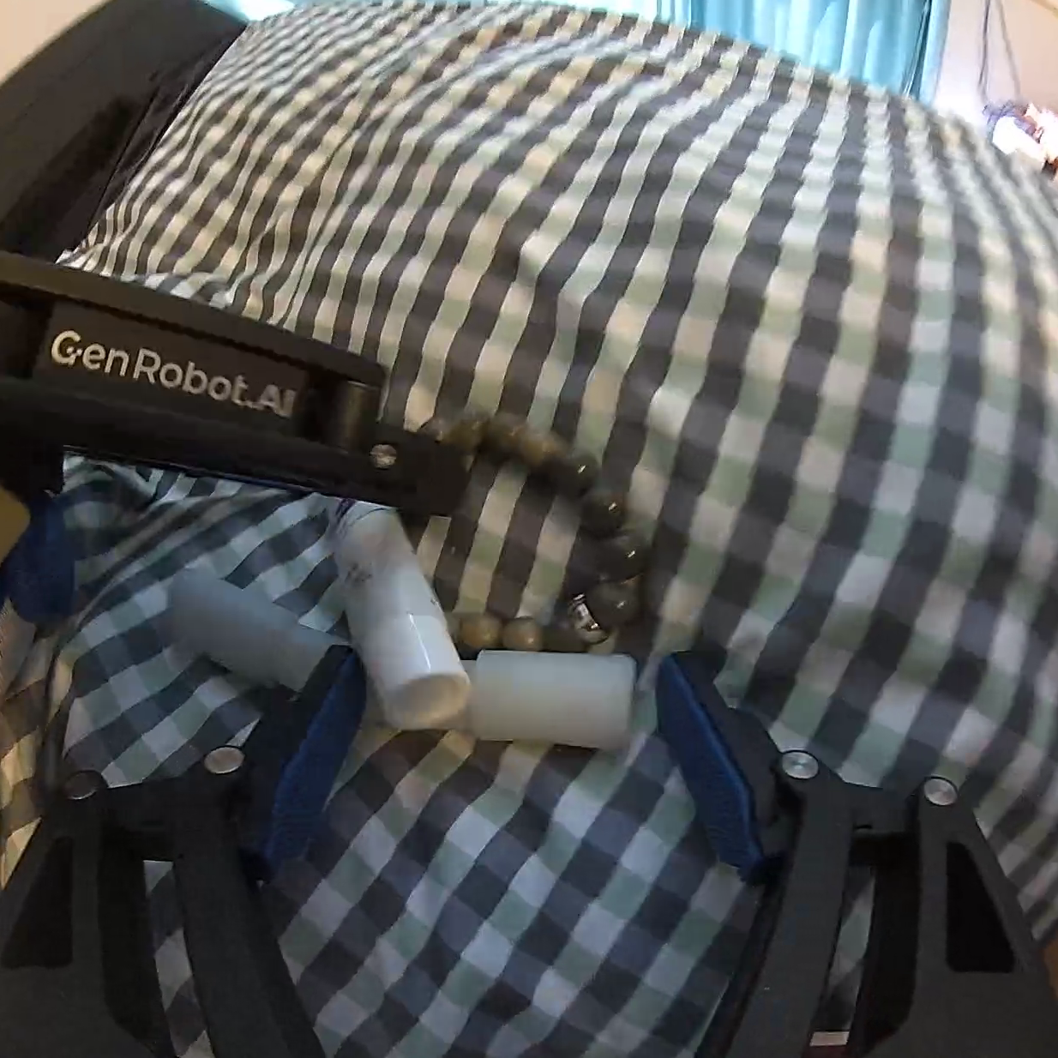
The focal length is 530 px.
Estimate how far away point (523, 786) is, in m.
0.110
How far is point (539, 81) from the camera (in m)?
0.157
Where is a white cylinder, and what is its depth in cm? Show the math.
Pixel: (551, 699)
Edge pixels: (471, 691), (633, 704)
Size in pixels = √((633 - 471)² + (704 - 691)²) = 163 px
Real size ≈ 3.5 cm
Depth = focal length · real size / size in pixels = 530 · 3.5 / 163 = 11.4 cm
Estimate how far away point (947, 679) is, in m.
0.072
